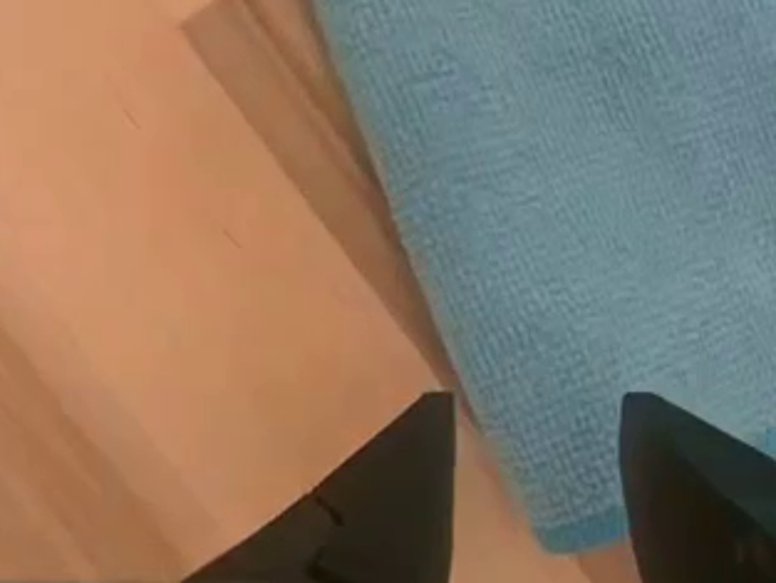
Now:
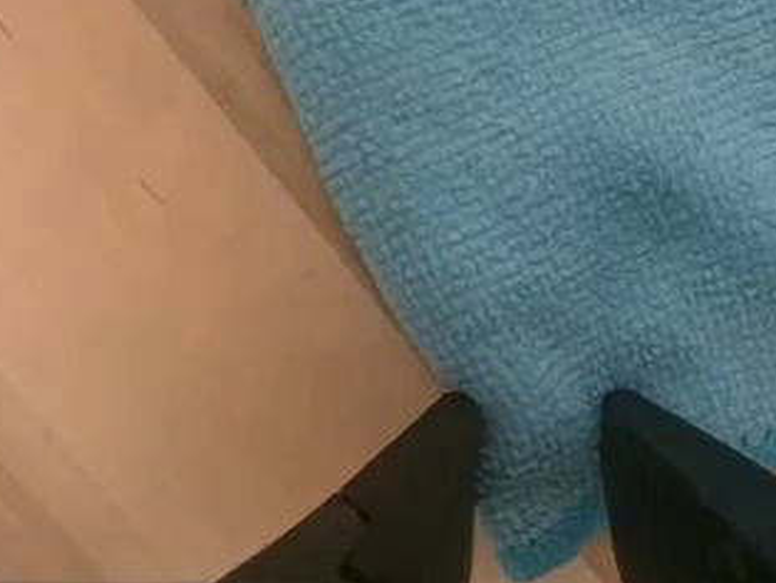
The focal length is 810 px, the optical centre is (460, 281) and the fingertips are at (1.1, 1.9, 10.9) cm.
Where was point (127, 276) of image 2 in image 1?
[211, 305]
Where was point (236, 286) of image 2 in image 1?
[295, 315]
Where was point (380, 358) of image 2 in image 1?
[403, 373]
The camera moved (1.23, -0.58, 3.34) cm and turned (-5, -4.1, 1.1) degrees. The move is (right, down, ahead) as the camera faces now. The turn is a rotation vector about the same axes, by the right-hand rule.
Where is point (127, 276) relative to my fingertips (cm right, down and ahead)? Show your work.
In image 1: (211, 305)
Lens distortion: small
Corrected for the turn = (211, 305) rotated by (5, 4.1, -1.1) degrees = (273, 239)
Disparity in x = 273 - 127 = 146 px
Pixels from centre = 273 - 460 = -187 px
Depth = (focal length · move right - pixels from centre · move ahead) / disparity = (810 · 1.23 - (-187) · 3.34) / 146 = (996.3 - (-624.58)) / 146 = 1620.88 / 146 = 11.1 cm
Right of the camera = (x - centre x) · depth / focal length = (127 - 460) · 11.1 / 810 = -4.6 cm
Down from the camera = (y - centre y) · depth / focal length = (276 - 281) · 11.1 / 810 = -0.1 cm
Offset = (right, down, depth) - fingertips = (-4.6, -0.1, 11.1) - (1.1, 1.9, 10.9) = (-5.7, -2.0, 0.2) cm
Is that point where the fingertips would close? no
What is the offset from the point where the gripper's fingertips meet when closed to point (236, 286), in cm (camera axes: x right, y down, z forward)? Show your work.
In image 1: (295, 315)
Lens distortion: small
Corrected for the turn = (295, 315) rotated by (5, 4.1, -1.1) degrees = (355, 247)
Disparity in x = 355 - 236 = 119 px
Pixels from centre = 355 - 460 = -105 px
Depth = (focal length · move right - pixels from centre · move ahead) / disparity = (810 · 1.23 - (-105) · 3.34) / 119 = (996.3 - (-350.7)) / 119 = 1347 / 119 = 11.3 cm
Right of the camera = (x - centre x) · depth / focal length = (236 - 460) · 11.3 / 810 = -3.1 cm
Down from the camera = (y - centre y) · depth / focal length = (286 - 281) · 11.3 / 810 = 0.1 cm
Offset = (right, down, depth) - fingertips = (-3.1, 0.1, 11.3) - (1.1, 1.9, 10.9) = (-4.2, -1.8, 0.4) cm
Is that point where the fingertips would close? maybe
